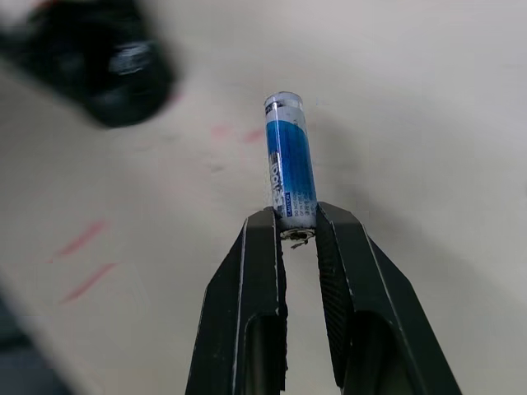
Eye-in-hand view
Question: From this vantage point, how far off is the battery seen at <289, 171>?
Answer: Its depth is about 0.10 metres.

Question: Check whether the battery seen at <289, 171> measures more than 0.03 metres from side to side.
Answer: no

